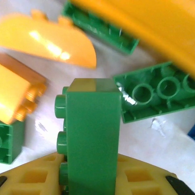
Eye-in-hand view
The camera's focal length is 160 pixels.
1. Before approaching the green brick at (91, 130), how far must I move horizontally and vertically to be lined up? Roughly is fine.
0 centimeters to the right and 4 centimeters up
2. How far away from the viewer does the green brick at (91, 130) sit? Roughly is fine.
5 centimeters
